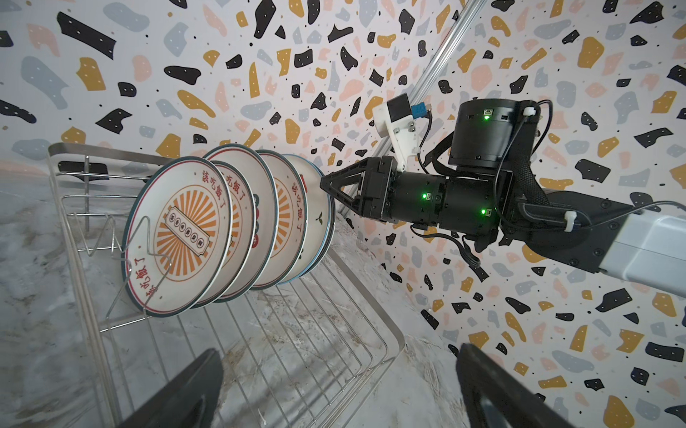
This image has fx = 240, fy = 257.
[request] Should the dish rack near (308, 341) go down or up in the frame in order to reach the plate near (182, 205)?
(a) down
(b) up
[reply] b
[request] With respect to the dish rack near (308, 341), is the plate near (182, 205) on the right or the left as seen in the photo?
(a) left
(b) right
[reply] a
